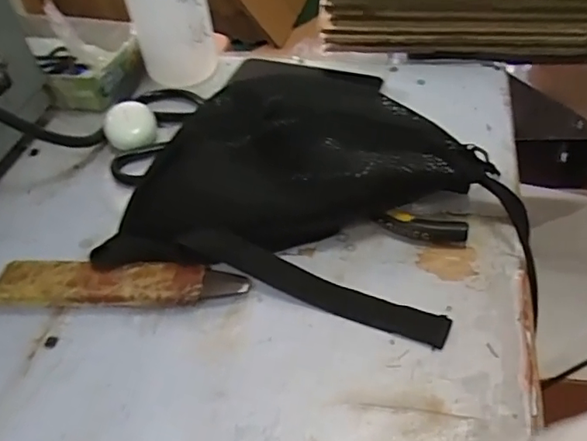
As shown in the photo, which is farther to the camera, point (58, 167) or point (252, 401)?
point (58, 167)

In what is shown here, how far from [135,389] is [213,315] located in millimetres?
71

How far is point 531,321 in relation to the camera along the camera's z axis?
375 millimetres

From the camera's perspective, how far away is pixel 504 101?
1.791 feet

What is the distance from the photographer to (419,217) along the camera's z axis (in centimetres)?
42.8

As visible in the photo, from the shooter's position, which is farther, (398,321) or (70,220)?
(70,220)

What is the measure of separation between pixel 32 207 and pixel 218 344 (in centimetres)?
23.2

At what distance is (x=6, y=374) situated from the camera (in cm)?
38.9

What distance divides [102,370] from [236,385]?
9.2cm

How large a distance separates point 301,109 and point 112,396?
23.8cm

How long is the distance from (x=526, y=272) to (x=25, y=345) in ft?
1.185

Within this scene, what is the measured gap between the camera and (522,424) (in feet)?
1.066

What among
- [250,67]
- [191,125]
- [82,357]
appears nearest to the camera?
[82,357]

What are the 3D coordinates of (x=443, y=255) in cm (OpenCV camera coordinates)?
(11.3, 2.6, 41.8)

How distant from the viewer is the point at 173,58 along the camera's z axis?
1.960 feet

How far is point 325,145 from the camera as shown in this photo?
1.399 ft

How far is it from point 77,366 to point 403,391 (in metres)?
0.217

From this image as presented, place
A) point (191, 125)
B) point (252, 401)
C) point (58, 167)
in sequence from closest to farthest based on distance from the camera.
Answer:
point (252, 401), point (191, 125), point (58, 167)

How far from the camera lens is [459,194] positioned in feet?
1.493

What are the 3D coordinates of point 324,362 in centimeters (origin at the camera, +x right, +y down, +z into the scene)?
(2.1, 9.3, 36.7)

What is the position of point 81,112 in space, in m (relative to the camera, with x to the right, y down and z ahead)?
(-0.227, -0.115, 0.607)

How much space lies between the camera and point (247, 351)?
38.2cm

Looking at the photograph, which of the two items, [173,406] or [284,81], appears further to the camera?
[284,81]
